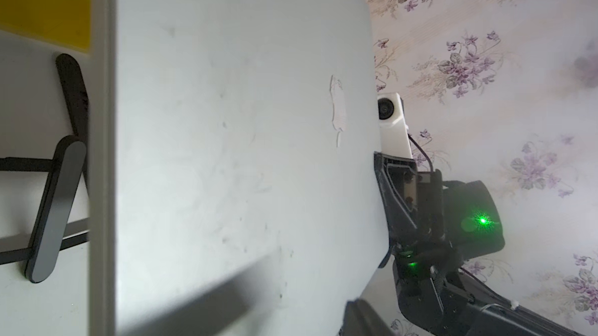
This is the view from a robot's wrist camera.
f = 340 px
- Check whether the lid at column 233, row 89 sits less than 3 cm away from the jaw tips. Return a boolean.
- False
